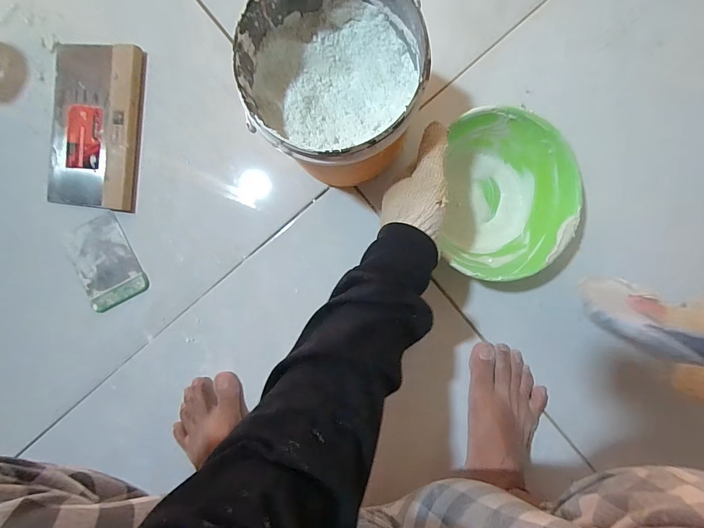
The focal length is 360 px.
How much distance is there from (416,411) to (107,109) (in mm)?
550

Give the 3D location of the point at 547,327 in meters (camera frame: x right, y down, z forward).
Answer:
(0.236, 0.077, 0.438)

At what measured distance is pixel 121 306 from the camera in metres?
0.477

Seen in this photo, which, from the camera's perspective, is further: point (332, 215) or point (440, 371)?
point (440, 371)

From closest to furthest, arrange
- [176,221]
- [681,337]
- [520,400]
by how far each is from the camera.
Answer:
[681,337] → [520,400] → [176,221]

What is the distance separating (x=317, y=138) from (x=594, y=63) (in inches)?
14.35

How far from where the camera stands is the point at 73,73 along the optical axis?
45.7cm

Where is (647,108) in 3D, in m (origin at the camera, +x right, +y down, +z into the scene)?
(0.359, -0.189, 0.442)

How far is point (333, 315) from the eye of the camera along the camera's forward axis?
29.9 centimetres

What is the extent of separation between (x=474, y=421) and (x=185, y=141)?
48.2 cm

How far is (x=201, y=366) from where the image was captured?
1.528ft

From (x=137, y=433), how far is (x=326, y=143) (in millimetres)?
441

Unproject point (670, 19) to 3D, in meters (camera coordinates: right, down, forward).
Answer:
(0.354, -0.271, 0.404)

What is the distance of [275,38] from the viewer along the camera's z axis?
323 mm

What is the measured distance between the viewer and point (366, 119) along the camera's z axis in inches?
13.75

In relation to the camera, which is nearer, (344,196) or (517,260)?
(517,260)

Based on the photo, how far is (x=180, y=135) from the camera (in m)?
0.455

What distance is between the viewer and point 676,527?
0.161 m

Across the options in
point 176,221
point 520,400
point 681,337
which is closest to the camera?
point 681,337

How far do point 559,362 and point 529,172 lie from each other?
230mm

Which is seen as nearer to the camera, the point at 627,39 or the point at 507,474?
the point at 507,474

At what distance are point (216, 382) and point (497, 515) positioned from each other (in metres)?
0.340

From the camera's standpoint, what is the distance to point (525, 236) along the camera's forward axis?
0.405 metres
